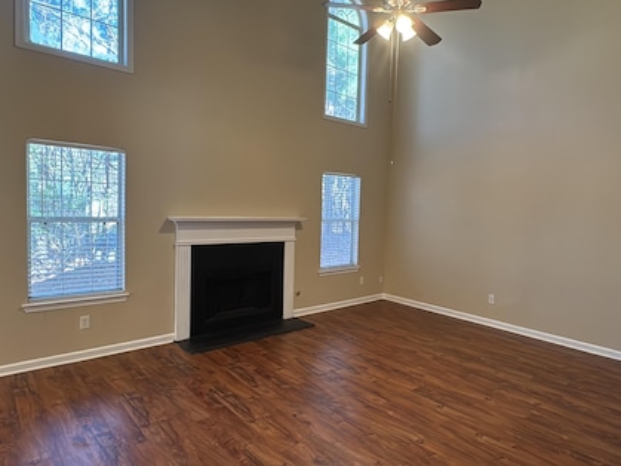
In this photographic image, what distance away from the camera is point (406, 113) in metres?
6.18

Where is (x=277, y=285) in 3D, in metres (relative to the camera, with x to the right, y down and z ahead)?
(-0.39, 0.66, 5.39)

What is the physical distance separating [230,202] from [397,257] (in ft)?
9.25

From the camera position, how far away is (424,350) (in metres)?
4.37

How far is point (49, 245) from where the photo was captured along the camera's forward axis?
3878 mm

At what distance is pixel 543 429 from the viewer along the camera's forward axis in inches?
112

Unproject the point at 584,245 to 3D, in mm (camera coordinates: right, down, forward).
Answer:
(3004, 139, 4395)

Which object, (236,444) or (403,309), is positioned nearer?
(236,444)

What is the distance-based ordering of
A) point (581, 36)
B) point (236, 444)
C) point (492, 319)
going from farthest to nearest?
point (492, 319) → point (581, 36) → point (236, 444)

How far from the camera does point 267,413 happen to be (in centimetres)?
308

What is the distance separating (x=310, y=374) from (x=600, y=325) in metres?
3.17

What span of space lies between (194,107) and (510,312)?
4375 mm

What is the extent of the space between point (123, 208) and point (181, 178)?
25.1 inches

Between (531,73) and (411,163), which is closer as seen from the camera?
(531,73)

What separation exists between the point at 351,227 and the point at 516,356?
9.35ft

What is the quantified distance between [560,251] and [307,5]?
167 inches

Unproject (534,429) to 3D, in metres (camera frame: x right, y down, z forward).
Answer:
(1.57, 1.37, 2.85)

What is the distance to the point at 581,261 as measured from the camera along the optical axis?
443 cm

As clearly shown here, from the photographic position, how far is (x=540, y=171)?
473 cm

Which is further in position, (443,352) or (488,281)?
(488,281)

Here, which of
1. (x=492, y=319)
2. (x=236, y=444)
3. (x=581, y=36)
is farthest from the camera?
(x=492, y=319)

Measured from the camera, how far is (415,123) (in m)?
6.07

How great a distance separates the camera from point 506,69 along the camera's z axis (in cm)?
497
